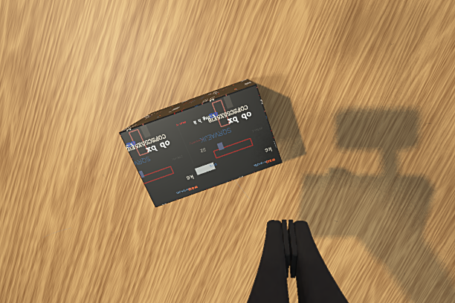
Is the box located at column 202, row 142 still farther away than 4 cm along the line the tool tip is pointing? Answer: Yep
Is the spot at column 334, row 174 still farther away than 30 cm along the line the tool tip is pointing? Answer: Nope
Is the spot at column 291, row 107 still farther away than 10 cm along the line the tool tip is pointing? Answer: Yep
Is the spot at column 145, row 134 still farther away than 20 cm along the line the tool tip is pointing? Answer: Nope
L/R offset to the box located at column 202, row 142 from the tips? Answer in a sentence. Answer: Measured left/right from the fingertips, the box located at column 202, row 142 sits 4.7 cm left.
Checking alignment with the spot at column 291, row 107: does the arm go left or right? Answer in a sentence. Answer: With respect to the fingers, the spot at column 291, row 107 is located on the right.
